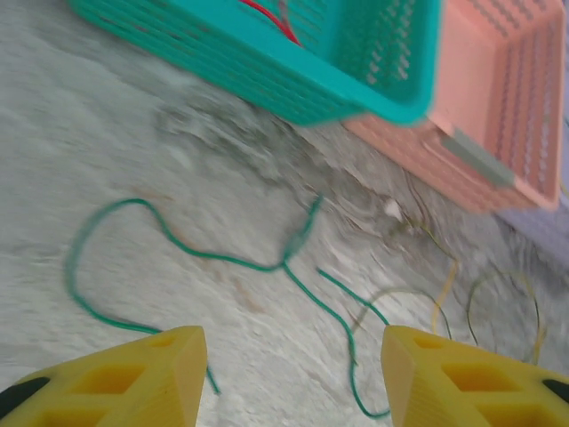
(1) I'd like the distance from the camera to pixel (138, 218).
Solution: The depth is 22.7 cm.
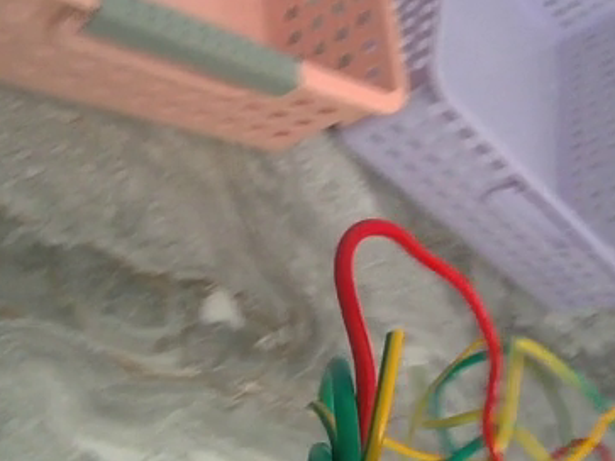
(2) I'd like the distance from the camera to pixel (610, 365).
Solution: The depth is 54.1 cm.
